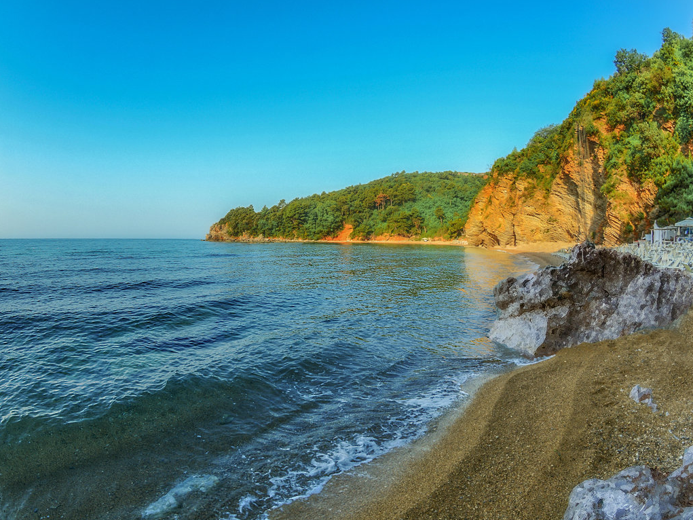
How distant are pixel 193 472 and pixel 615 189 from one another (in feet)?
131

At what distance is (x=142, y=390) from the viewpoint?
303 inches

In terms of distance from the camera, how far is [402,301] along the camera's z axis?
18.5 meters

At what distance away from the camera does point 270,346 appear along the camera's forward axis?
35.6 feet

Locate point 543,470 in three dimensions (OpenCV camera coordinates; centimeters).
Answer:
(224, 240, 437)

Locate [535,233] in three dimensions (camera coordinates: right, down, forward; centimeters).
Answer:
(2670, -364, 5457)

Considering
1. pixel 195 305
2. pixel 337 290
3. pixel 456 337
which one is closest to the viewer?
pixel 456 337

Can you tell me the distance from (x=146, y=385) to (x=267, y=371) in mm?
2574

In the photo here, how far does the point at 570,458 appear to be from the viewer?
4.49 m

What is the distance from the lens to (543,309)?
10.6 metres

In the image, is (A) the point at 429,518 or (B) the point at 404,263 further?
(B) the point at 404,263

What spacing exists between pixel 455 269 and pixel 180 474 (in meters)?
29.3

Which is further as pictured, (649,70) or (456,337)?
(649,70)

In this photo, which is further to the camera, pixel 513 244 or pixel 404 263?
pixel 513 244

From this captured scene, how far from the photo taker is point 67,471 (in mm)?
5251

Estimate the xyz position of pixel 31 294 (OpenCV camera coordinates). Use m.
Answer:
(-15.67, 1.72, 18.68)

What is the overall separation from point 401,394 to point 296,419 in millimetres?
2238

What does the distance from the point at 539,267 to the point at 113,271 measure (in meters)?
34.0

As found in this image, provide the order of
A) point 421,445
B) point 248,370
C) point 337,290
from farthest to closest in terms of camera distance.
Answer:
1. point 337,290
2. point 248,370
3. point 421,445

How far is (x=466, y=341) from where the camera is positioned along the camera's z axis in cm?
1137

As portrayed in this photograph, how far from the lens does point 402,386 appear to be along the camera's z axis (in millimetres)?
8268

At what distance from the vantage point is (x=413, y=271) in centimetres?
3185

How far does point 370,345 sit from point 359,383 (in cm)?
287
